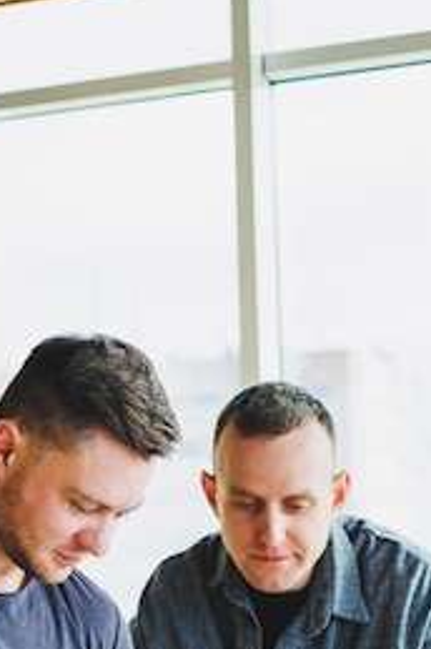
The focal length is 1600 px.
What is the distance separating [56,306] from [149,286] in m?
0.35

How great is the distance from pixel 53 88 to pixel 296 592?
2938 millimetres

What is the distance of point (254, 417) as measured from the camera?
2.51 m

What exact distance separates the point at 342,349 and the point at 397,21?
3.24 ft

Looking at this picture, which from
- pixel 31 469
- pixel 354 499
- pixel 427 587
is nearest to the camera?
pixel 31 469

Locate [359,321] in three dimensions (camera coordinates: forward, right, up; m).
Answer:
(4.91, 0.44, 0.01)

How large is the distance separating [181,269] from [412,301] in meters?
0.75

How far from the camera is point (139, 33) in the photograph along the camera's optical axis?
5.20 metres

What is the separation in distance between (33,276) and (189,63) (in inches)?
34.1

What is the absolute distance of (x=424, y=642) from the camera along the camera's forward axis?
2524 mm

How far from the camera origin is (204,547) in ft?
8.98

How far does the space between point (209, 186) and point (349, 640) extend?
274 cm

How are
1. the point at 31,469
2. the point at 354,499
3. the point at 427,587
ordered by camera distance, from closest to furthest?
the point at 31,469
the point at 427,587
the point at 354,499

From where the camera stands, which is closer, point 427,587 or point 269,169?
point 427,587

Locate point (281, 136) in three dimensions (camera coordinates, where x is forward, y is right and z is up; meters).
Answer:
(5.04, 0.20, 0.58)

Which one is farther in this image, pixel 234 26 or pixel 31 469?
pixel 234 26

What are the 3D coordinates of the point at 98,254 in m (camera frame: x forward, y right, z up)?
(5.25, -0.38, 0.23)

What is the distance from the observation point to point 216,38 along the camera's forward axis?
5.10 metres

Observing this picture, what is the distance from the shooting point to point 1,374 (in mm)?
5339

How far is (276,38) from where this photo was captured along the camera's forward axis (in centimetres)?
503

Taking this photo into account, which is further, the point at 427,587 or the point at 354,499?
the point at 354,499

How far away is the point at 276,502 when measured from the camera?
248 centimetres

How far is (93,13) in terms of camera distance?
5239mm
